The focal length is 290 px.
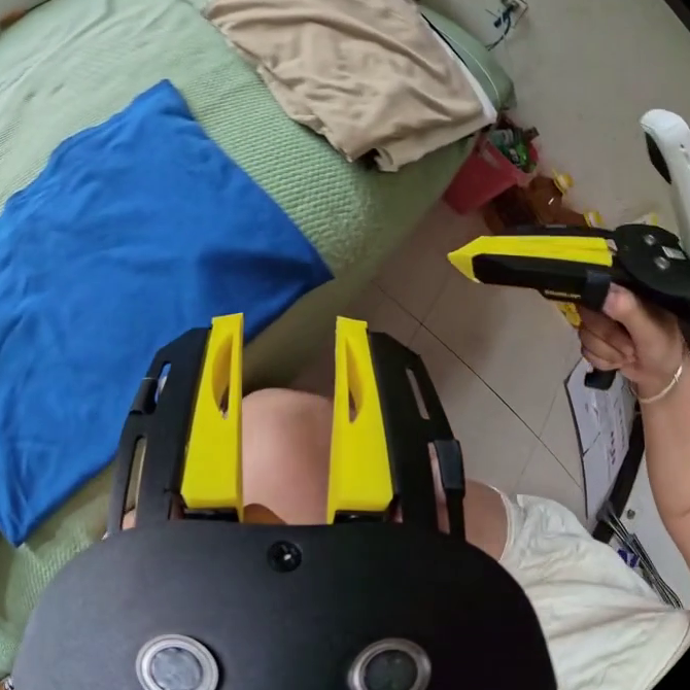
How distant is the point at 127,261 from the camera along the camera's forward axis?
7.64 inches

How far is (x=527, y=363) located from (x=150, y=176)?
1.16 metres

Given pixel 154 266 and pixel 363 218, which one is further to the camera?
pixel 363 218

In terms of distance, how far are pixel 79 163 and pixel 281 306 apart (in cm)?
27.5

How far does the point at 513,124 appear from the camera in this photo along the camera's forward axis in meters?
0.66

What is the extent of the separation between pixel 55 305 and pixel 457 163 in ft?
1.81

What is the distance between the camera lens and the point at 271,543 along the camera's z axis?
0.05 meters

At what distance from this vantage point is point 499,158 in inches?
25.29

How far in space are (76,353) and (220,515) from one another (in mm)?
233

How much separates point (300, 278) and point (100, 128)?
293 millimetres

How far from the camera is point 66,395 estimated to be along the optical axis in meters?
0.17

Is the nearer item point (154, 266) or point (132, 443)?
point (132, 443)

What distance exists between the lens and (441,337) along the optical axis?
0.85 m

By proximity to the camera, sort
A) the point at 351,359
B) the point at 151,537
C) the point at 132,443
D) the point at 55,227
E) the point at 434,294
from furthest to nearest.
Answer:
the point at 434,294
the point at 55,227
the point at 351,359
the point at 132,443
the point at 151,537

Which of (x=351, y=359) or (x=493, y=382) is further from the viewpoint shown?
(x=493, y=382)

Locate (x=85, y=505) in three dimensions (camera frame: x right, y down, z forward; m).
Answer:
(-0.232, 0.156, 0.171)

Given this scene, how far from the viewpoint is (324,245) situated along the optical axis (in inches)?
10.41

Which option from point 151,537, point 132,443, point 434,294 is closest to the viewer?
point 151,537

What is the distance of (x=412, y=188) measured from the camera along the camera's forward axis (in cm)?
32.5

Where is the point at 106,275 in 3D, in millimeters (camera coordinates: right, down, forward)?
(-203, -60, 188)

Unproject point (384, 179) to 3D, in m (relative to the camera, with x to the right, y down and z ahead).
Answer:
(0.050, -0.181, 0.291)

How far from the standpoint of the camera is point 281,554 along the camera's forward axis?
49 millimetres

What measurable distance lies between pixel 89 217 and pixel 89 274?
2.31 inches
